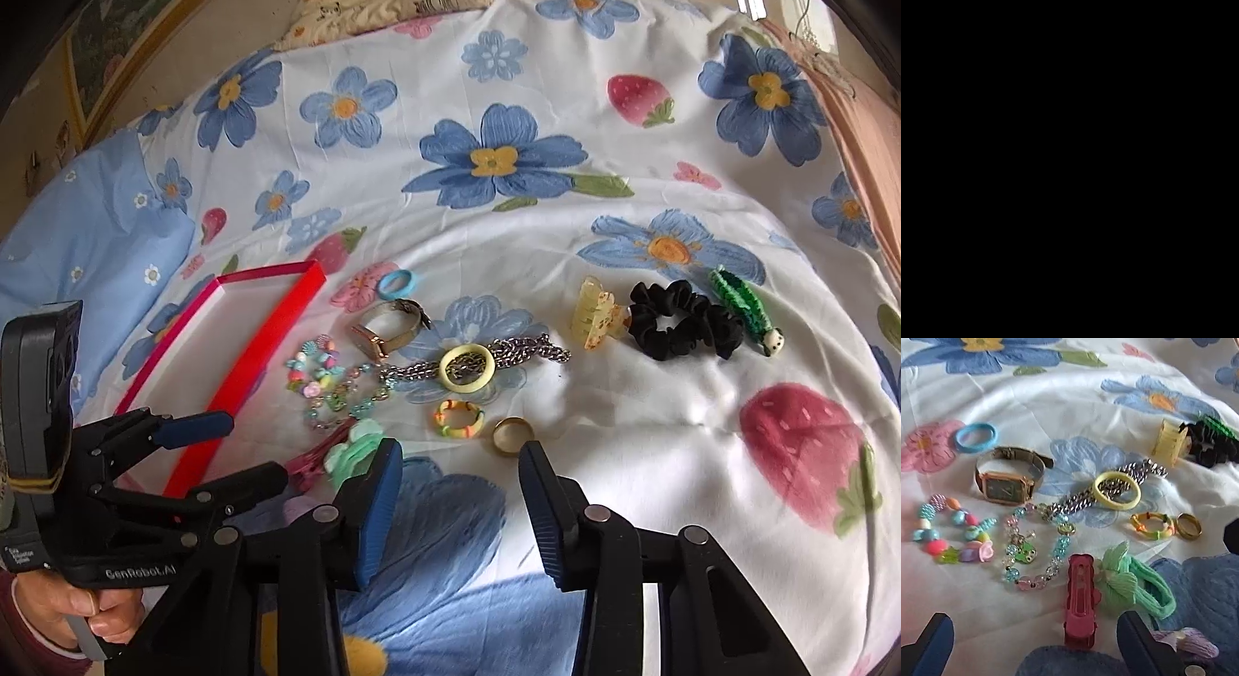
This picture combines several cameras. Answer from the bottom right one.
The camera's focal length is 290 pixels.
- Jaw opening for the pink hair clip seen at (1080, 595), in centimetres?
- 1.7 cm
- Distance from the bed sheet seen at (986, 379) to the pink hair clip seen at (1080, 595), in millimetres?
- 314 mm
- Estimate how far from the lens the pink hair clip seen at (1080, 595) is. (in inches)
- 5.9 in
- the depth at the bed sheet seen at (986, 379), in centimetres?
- 32.7 cm
